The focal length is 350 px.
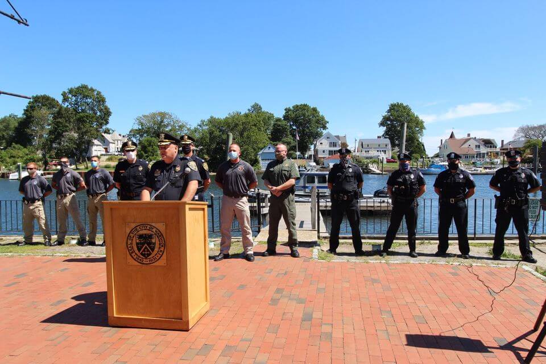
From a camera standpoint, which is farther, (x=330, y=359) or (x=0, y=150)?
(x=0, y=150)

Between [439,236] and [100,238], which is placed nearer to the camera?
[439,236]

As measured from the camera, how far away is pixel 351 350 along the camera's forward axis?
3158 millimetres

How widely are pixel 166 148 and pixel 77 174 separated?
5049mm

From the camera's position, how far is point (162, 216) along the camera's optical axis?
3432 millimetres

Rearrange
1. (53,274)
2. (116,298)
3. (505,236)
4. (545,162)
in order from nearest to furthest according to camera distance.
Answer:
1. (116,298)
2. (545,162)
3. (53,274)
4. (505,236)

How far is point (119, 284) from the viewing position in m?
3.59

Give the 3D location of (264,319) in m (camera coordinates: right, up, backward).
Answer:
(-0.10, -1.48, -3.79)

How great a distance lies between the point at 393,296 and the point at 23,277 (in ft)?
18.0

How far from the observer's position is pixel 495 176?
6477 millimetres

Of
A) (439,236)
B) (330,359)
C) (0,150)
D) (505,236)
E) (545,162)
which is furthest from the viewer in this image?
(0,150)

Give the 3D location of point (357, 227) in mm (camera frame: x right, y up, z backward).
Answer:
(1572, -842, -6543)

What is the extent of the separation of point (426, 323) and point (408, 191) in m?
3.19

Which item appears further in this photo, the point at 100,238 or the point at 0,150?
the point at 0,150

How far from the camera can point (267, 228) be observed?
9391 millimetres

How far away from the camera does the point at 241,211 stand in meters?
6.16

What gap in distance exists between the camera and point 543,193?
4324mm

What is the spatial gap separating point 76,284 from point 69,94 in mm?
82294

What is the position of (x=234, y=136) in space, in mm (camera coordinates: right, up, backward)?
(-7754, 9248, -71000)

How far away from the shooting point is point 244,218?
243 inches

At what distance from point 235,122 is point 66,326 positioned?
69755 mm

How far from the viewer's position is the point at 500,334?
3455 mm

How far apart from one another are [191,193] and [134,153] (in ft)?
9.64
